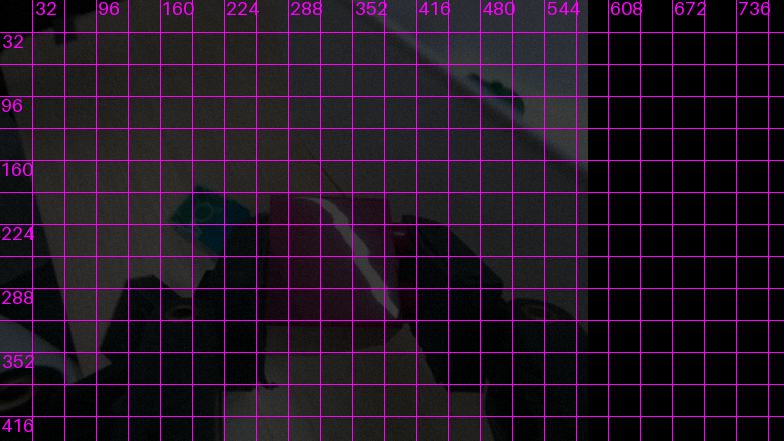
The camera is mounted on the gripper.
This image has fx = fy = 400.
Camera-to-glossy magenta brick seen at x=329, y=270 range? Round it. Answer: 9 cm
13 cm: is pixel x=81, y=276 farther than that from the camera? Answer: yep
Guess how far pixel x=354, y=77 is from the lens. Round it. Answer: 16 cm
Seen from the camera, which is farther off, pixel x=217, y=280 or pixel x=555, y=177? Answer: pixel x=555, y=177
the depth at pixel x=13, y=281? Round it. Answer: 36 cm
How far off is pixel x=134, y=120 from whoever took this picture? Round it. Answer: 33 cm
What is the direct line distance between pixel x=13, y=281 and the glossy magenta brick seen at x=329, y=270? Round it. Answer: 38 cm
